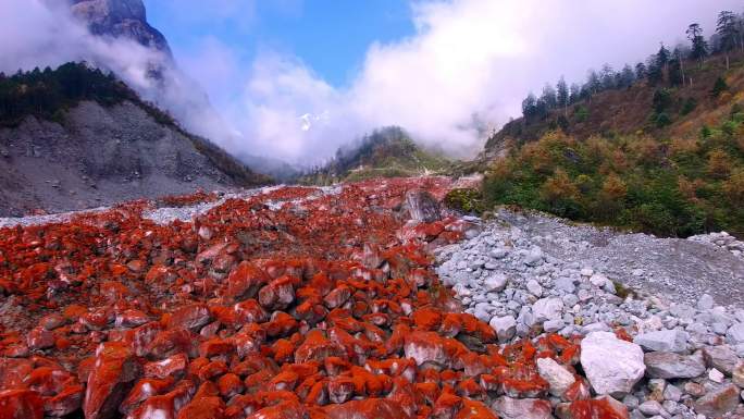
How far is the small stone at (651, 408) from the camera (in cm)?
605.5
